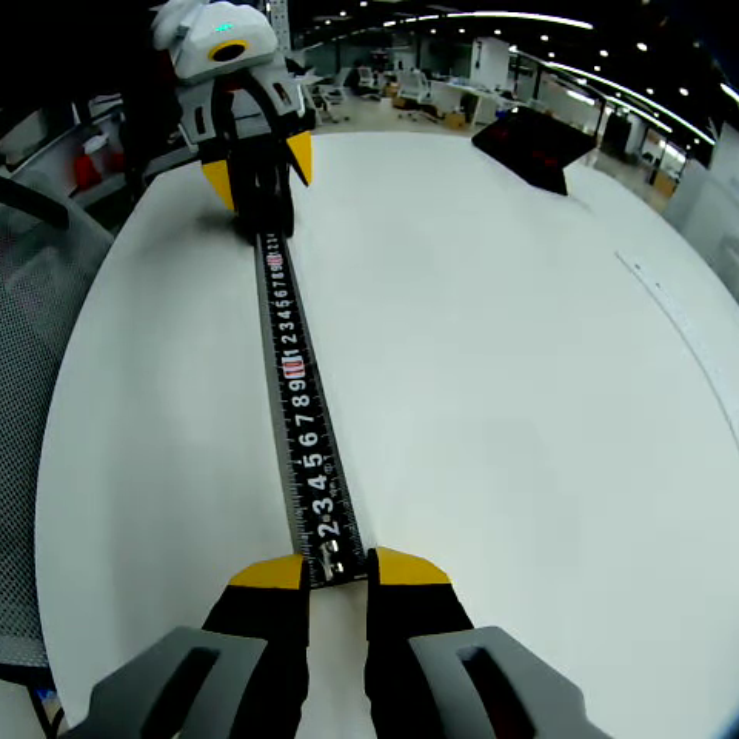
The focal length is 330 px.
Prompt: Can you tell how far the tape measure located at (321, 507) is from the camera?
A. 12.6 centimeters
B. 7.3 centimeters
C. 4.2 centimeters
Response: A

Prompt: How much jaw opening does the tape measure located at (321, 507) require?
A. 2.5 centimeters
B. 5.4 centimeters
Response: A

